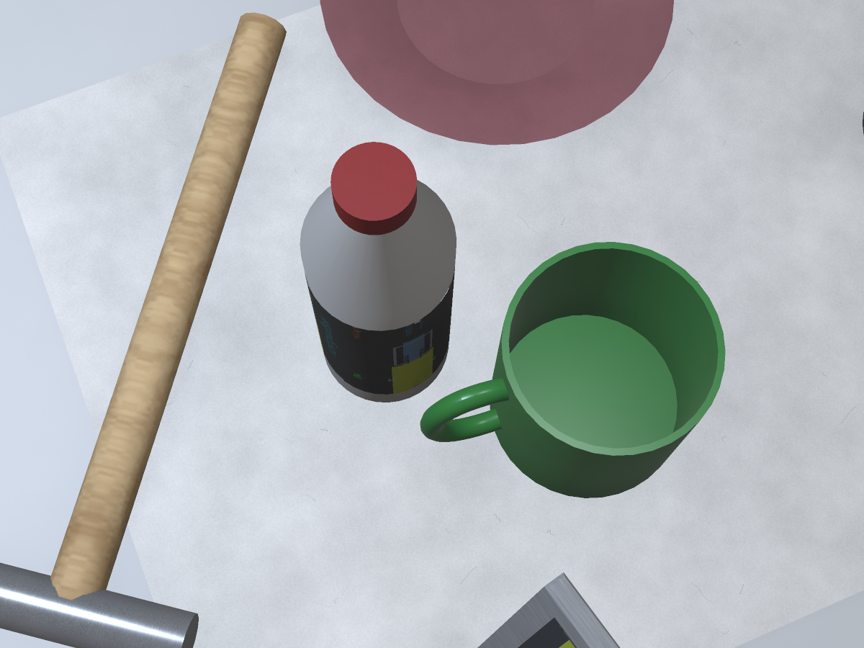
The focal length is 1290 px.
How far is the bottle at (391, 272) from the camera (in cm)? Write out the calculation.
Actual size ≈ 5.8 cm
Edges: (304, 272), (454, 272)
Apparent size = 454 − 304 = 150 px
Depth = focal length × actual size ÷ apparent size = 1290 × 5.8 ÷ 150 = 49.9 cm
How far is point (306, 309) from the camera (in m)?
0.626
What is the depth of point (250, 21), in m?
0.648
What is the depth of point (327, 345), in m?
0.566
